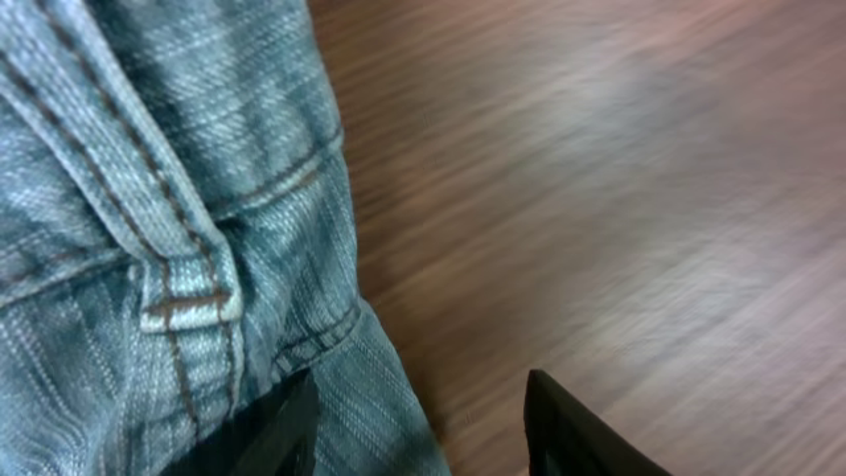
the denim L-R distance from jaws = left: 5.6cm
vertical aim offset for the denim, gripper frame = up: 1.6cm
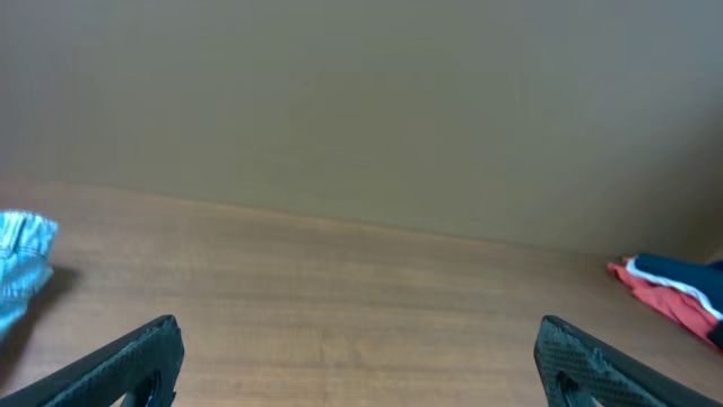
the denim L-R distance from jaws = left: 30.4cm
